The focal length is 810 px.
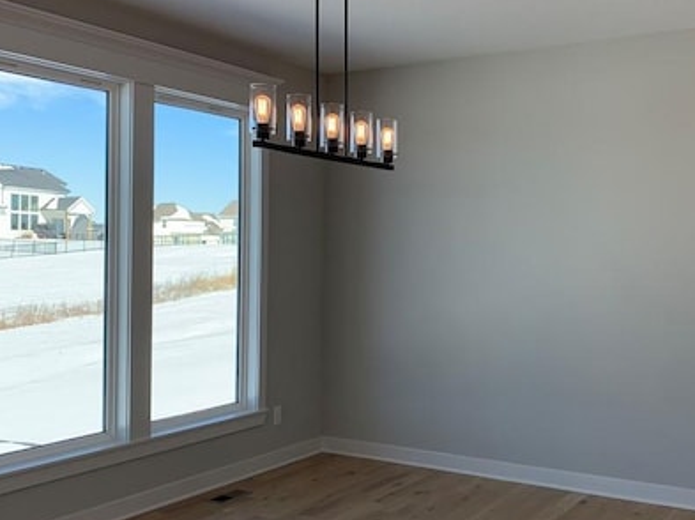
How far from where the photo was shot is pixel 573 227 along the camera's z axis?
4814mm

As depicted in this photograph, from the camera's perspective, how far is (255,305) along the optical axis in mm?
5244

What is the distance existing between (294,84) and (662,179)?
8.17 feet

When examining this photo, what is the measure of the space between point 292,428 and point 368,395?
57 cm

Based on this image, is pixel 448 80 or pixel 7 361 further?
pixel 448 80

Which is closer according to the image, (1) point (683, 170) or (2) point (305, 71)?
(1) point (683, 170)

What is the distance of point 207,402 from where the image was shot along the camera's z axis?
16.4 feet

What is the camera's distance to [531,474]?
4970 mm

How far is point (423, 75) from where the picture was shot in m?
5.39

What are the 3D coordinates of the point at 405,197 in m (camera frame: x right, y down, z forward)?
(0.40, -0.43, 5.48)

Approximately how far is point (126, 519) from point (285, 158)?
2.43 m

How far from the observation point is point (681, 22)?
14.0ft

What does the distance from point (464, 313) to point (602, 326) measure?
0.91 metres

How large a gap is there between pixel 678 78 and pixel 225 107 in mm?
2675

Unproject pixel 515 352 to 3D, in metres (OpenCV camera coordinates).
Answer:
(1.06, 0.58, 5.03)

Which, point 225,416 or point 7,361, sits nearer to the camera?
point 7,361

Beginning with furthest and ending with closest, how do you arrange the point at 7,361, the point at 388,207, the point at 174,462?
the point at 388,207
the point at 174,462
the point at 7,361

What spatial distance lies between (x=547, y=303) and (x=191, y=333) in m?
2.16

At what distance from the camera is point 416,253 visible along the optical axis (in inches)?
215

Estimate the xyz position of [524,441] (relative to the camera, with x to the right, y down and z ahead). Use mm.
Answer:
(1103, 1129, 4999)

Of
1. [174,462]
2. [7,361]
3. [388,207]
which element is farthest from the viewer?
[388,207]

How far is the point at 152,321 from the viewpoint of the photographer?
4.58 meters

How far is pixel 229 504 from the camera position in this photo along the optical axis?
4.58 m
